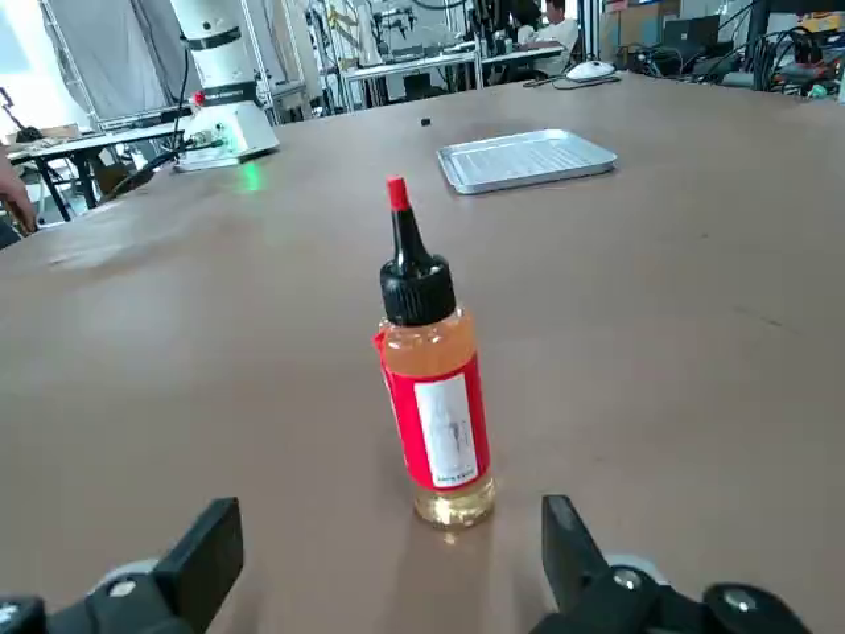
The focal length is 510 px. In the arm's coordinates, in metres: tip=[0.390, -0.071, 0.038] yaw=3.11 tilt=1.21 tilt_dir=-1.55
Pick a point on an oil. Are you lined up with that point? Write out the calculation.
Oil: pixel (436, 403)
Where the gripper would land, going straight down: (418, 585)
Error right in the picture ≈ 0.015 m
Error up in the picture ≈ 0.021 m
Picture right, in the arm's axes = (cos(yaw), sin(yaw)) = (cos(3.11), sin(3.11)) = (-1.000, 0.032)
Picture up, in the arm's axes = (-sin(yaw), cos(yaw)) = (-0.032, -1.000)
Move = error right · picture right + error up · picture up = 0.015 · (-1.000, 0.032) + 0.021 · (-0.032, -1.000) = (-0.016, -0.021) m
New position = tip + move = (0.390, -0.071) + (-0.016, -0.021) = (0.374, -0.092) m
Length of the move = √((-0.016)² + (-0.021)²) = 0.026 m
Lined up (within 0.02 m)? 0.026 ≥ 0.02, so no
